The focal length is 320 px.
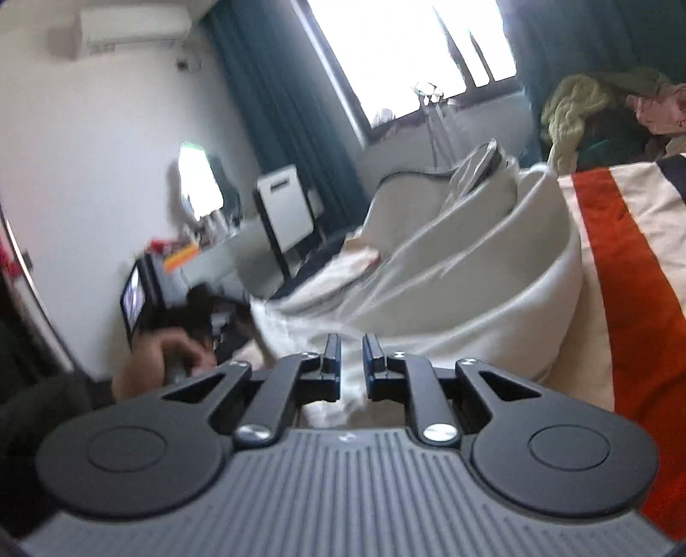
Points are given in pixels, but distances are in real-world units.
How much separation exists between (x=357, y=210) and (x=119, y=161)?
5.081 ft

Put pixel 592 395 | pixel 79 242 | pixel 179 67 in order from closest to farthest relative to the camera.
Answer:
pixel 592 395 → pixel 79 242 → pixel 179 67

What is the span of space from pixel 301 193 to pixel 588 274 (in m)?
1.548

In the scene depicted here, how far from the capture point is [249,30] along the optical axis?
179.5 centimetres

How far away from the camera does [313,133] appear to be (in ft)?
6.567

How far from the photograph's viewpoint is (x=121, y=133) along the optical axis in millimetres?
1407

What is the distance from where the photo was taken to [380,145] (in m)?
1.923

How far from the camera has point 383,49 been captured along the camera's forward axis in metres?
1.704

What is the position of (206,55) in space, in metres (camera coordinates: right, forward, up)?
(-1.148, 1.934, 1.684)

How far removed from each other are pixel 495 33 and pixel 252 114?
1.753 meters

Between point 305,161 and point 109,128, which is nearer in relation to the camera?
point 109,128

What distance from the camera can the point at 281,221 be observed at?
1.545 m

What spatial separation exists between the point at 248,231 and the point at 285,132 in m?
0.924

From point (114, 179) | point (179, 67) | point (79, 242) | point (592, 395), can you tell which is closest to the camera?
point (592, 395)

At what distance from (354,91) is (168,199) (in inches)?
54.65

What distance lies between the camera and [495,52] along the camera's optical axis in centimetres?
137.7

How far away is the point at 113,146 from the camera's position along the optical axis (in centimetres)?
136.8

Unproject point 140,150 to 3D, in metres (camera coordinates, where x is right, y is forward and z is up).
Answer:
(-1.260, 1.522, 0.703)

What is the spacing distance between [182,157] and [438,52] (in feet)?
5.684

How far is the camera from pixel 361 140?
1.979 m

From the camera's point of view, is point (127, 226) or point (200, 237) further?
point (200, 237)

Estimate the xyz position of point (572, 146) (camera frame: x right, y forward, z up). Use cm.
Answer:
(88.5, 99.1, 48.4)
